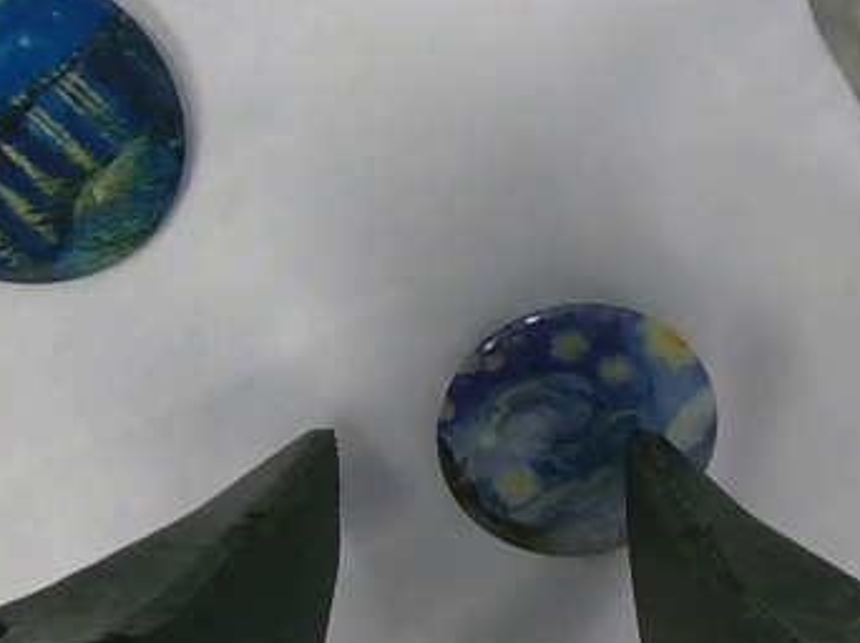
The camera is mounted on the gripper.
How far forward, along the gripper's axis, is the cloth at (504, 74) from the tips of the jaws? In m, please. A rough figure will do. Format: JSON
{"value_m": 0.04}

